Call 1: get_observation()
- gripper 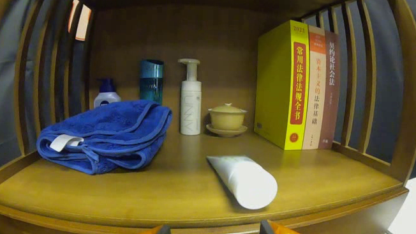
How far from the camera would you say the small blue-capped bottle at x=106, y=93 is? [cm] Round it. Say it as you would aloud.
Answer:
Forty-three centimetres
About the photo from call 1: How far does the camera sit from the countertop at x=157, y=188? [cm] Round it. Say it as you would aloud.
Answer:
Twenty centimetres
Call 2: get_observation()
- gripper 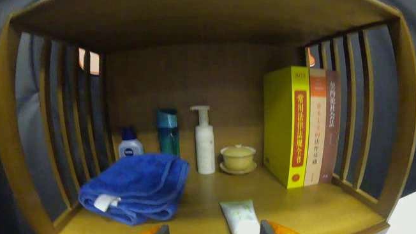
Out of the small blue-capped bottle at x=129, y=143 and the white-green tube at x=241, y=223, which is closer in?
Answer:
The white-green tube
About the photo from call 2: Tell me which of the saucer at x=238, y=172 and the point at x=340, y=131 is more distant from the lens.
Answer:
The saucer at x=238, y=172
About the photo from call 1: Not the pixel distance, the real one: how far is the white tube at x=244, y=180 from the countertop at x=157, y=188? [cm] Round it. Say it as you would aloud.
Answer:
Nine centimetres
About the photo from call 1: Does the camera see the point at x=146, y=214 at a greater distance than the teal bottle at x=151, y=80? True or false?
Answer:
False
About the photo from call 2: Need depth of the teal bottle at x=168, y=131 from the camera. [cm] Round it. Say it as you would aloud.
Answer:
Forty-nine centimetres
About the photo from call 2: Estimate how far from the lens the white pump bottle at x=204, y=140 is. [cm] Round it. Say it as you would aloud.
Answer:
Fifty centimetres
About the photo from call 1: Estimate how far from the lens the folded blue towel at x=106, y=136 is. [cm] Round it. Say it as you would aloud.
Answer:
Twenty-four centimetres
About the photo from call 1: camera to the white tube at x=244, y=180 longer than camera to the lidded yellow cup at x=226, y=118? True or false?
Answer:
False
